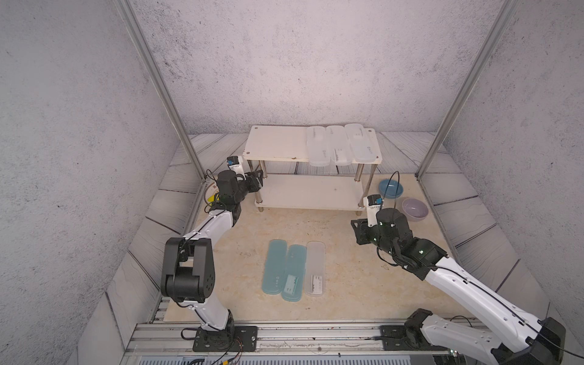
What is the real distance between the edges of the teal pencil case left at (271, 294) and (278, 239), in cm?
22.1
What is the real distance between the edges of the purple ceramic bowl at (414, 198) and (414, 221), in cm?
11.7
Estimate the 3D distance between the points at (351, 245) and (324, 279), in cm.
18.9
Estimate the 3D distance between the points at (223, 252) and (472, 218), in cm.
100.9
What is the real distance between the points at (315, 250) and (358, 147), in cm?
44.2
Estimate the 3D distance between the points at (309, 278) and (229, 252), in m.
0.349
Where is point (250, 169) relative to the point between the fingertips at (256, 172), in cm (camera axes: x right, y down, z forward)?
-1.8, -1.0, -3.5
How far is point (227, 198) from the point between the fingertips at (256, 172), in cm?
22.4
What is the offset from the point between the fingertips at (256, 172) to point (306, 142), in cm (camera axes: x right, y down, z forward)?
19.5, -10.5, -6.2
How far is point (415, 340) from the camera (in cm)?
65.1
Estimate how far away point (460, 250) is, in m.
0.973
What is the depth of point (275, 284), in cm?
85.0
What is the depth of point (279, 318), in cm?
79.4
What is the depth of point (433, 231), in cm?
101.9
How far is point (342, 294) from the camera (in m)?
0.846
